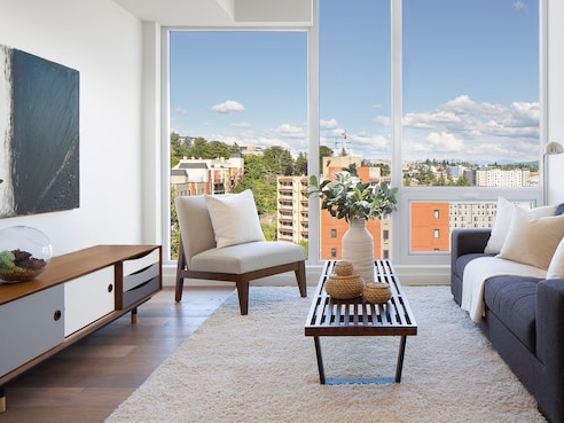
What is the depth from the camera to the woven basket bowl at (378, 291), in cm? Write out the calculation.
Opposite edges: (362, 293), (391, 293)
Actual size across the line of sight ~ 15.4 cm
Size in the image = 391 - 362 = 29 px
Focal length ~ 530 px
Depth = focal length * actual size / size in the image = 530 * 15.4 / 29 = 281.4 cm
